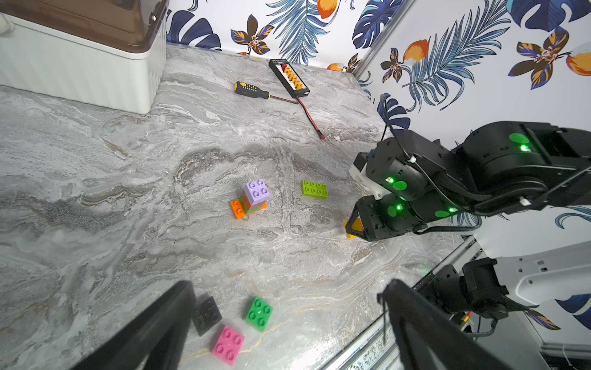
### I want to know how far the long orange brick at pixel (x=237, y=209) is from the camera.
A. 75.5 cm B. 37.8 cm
B

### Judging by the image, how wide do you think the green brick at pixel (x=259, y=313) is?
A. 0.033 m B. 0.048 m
A

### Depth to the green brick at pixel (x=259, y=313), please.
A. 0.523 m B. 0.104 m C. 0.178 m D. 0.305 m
D

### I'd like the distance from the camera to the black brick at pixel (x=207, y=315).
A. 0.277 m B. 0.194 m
A

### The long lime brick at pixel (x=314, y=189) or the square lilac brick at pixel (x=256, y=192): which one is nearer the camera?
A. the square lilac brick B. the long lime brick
A

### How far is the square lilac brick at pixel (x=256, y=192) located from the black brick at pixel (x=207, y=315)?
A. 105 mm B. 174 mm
B

